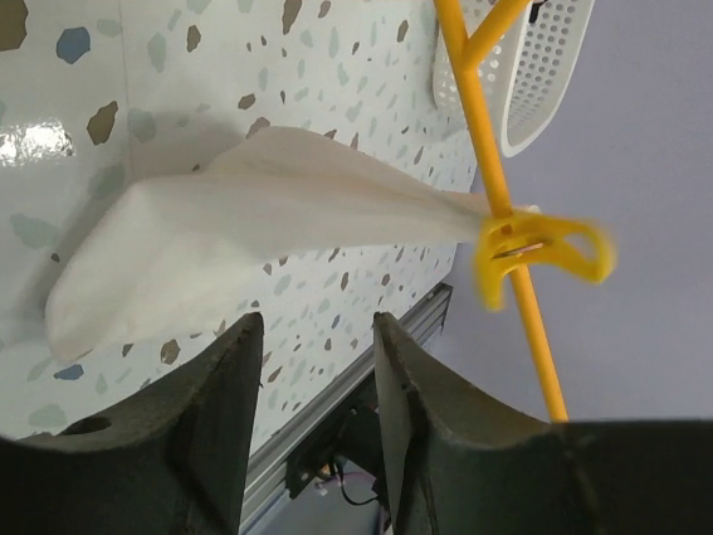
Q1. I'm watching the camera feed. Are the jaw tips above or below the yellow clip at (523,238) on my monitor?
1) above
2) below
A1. 2)

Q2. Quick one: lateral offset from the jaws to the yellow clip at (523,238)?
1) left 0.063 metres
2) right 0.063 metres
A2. 2)

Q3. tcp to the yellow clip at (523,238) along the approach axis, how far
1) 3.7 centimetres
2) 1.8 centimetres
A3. 2)

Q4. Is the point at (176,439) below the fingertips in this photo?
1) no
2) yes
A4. 2)

